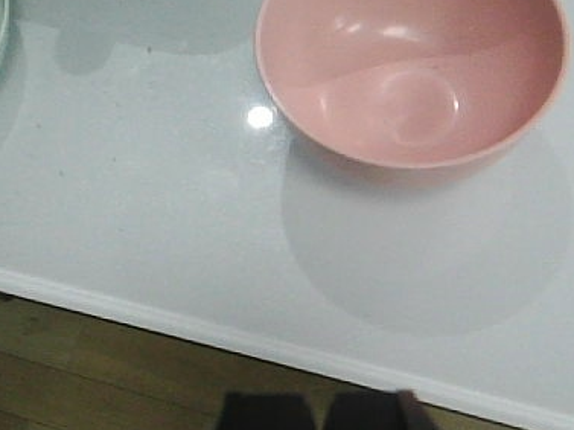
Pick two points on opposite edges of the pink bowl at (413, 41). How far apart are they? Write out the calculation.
Physical size ≈ 13.2 cm
Edges: (256, 44), (565, 44)
Size in pixels = 565 − 256 = 309 px
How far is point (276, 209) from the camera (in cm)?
36.0
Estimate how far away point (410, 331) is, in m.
0.33
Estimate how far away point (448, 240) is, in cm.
35.0
